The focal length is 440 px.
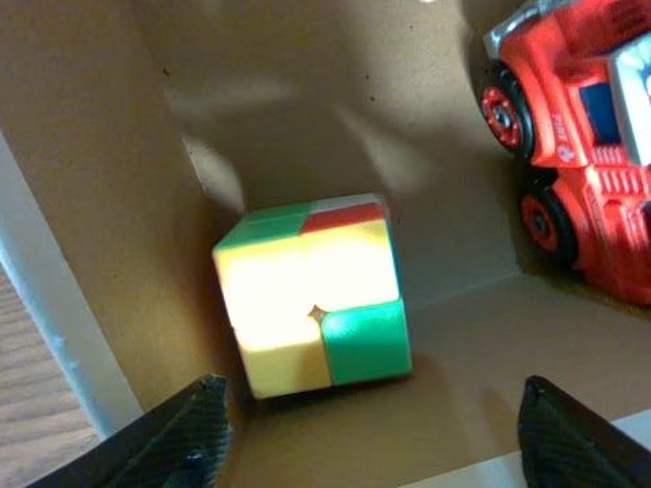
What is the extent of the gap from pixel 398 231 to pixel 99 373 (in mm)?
117

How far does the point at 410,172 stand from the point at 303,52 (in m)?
0.058

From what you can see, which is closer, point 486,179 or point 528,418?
point 528,418

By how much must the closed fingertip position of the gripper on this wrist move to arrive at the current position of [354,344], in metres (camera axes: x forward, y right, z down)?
(0.036, 0.001, -0.004)

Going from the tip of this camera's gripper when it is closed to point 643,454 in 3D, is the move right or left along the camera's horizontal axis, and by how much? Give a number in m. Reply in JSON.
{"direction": "right", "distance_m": 0.037}

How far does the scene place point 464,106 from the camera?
0.159 meters

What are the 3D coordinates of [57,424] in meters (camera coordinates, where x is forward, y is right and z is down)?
(0.197, -0.114, 0.077)

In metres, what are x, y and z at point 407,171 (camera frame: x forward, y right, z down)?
(0.166, 0.032, -0.028)

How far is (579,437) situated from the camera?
0.065 metres

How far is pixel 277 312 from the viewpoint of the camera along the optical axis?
129mm

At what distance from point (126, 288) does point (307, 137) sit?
9.0 cm

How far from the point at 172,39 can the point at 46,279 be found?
0.110m

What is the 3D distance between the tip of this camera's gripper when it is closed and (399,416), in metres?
0.031

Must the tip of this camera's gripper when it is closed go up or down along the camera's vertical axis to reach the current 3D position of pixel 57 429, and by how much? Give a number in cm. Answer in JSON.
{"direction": "down", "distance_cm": 4.5}

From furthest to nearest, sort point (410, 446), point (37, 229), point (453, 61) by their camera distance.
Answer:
point (453, 61), point (410, 446), point (37, 229)

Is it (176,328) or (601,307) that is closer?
(176,328)

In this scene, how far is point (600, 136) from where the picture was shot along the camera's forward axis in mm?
113

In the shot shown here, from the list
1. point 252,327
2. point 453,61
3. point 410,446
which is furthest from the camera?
point 453,61

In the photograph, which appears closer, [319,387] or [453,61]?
[319,387]

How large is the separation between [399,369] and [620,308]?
0.241 ft

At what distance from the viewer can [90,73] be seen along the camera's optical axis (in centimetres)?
11.0

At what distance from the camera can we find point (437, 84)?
6.20 inches

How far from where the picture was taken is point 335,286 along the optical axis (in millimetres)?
127

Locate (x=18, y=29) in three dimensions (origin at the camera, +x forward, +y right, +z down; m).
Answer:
(0.088, -0.057, -0.040)

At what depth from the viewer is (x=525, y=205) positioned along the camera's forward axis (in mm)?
157

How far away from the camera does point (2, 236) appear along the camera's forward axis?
0.071 meters

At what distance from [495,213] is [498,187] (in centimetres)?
1.0
